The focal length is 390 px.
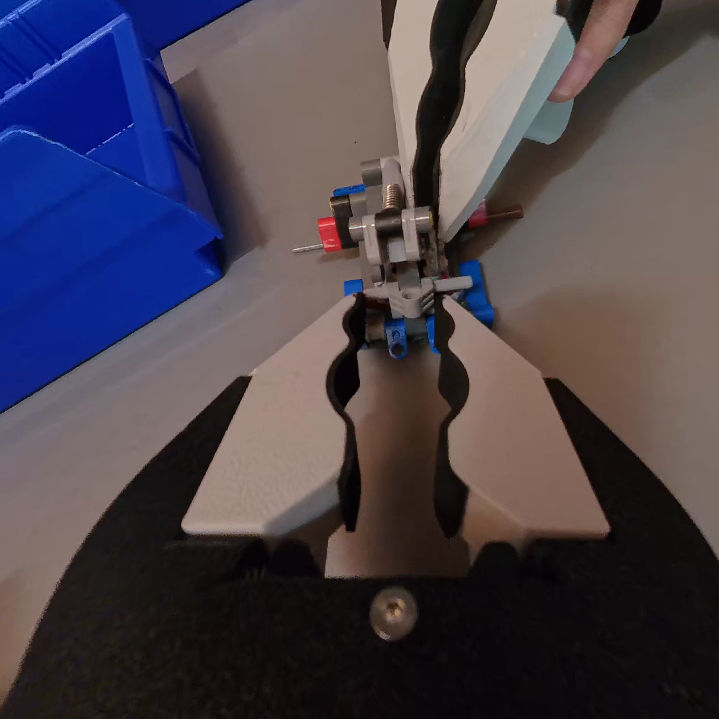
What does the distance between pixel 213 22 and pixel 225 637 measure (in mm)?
524

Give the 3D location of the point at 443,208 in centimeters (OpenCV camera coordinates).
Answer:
(2.8, -4.9, 12.5)

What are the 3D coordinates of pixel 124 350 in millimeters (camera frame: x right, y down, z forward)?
(-127, -6, 230)

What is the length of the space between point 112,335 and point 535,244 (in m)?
0.22

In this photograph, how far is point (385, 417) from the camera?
0.530 ft

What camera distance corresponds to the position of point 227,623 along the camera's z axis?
52 mm

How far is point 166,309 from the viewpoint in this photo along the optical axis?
226 millimetres

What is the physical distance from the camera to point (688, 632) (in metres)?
0.05

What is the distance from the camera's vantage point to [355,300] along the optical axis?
0.416 feet

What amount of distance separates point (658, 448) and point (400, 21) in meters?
0.17

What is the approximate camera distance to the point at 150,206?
0.545ft

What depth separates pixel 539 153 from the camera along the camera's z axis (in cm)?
17.7

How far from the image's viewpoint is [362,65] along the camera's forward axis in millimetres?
245

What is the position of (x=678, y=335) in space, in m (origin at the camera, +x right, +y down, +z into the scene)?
(0.114, -0.009, 0.130)

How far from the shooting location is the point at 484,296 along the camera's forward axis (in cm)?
15.2

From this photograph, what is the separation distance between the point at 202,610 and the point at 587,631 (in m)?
0.05

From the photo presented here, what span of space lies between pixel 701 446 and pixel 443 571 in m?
0.09

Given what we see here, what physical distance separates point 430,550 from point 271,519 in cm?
9.1
